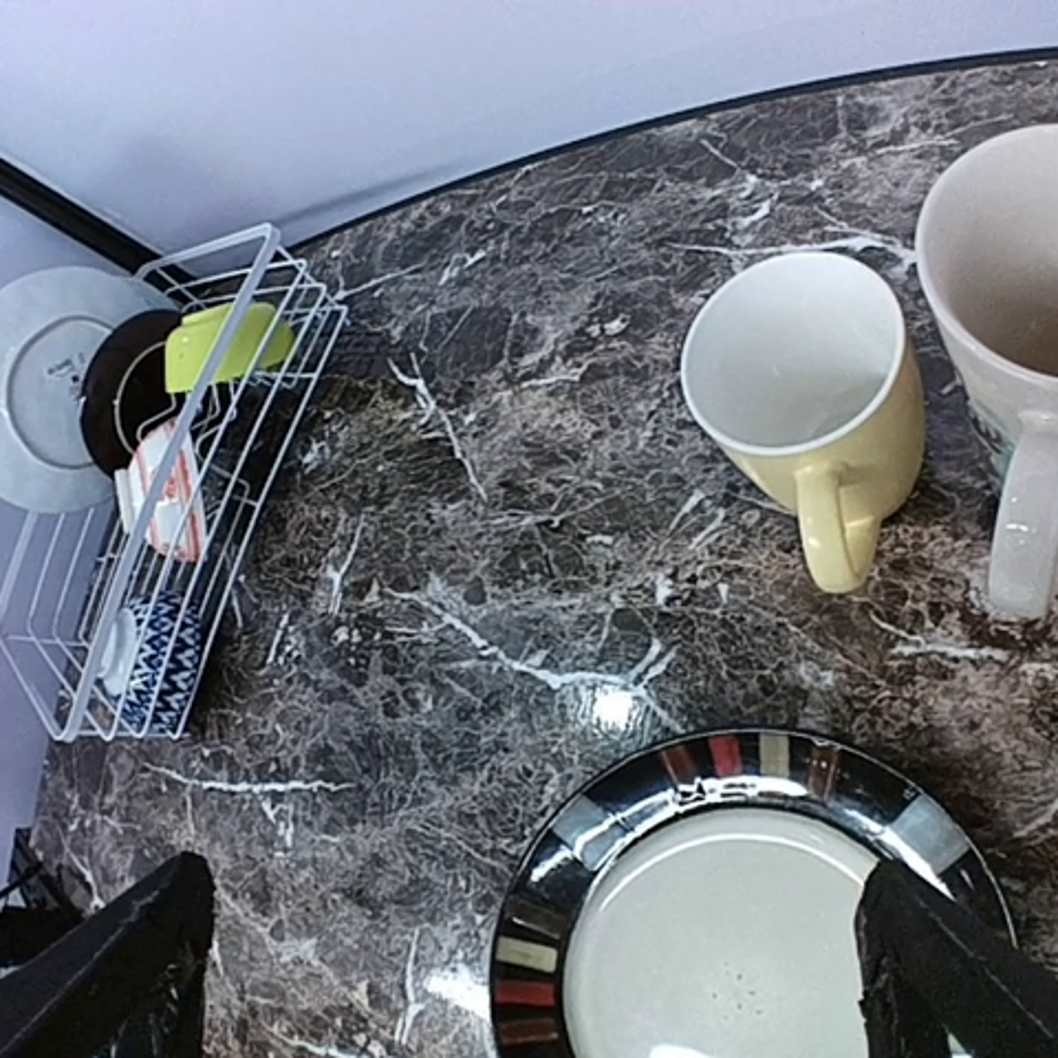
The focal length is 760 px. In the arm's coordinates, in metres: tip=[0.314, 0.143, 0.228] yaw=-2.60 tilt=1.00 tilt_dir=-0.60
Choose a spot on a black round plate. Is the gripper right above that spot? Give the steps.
Black round plate: pixel (816, 776)
Spot straight below the gripper: (842, 857)
Error right in the image ≈ -0.006 m
Error up in the image ≈ 0.031 m
Image right, in the arm's axes = (cos(yaw), sin(yaw)) = (cos(-2.60), sin(-2.60)) = (-0.857, -0.516)
Image up, in the arm's axes = (-sin(yaw), cos(yaw)) = (0.516, -0.857)
Move = error right × image right + error up × image up = -0.006 × (-0.857, -0.516) + 0.031 × (0.516, -0.857) = (0.021, -0.023) m
Target = tip + move = (0.314, 0.143) + (0.021, -0.023) = (0.335, 0.120) m
Length of the move = √(0.021² + (-0.023)²) = 0.031 m
Lined up (within 0.02 m)? 0.031 ≥ 0.02, so no
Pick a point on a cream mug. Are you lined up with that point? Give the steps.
Cream mug: pixel (803, 380)
Spot straight below the gripper: (842, 857)
Error right in the image ≈ 0.019 m (measured parallel to the ground, though from here the point appears left of the landing spot)
Error up in the image ≈ 0.177 m
Image right, in the arm's axes = (cos(yaw), sin(yaw)) = (cos(-2.60), sin(-2.60)) = (-0.857, -0.516)
Image up, in the arm's axes = (-sin(yaw), cos(yaw)) = (0.516, -0.857)
Move = error right × image right + error up × image up = 0.019 × (-0.857, -0.516) + 0.177 × (0.516, -0.857) = (0.075, -0.161) m
Target = tip + move = (0.314, 0.143) + (0.075, -0.161) = (0.389, -0.018) m
Length of the move = √(0.075² + (-0.161)²) = 0.178 m
Lined up (within 0.02 m)? 0.178 ≥ 0.02, so no
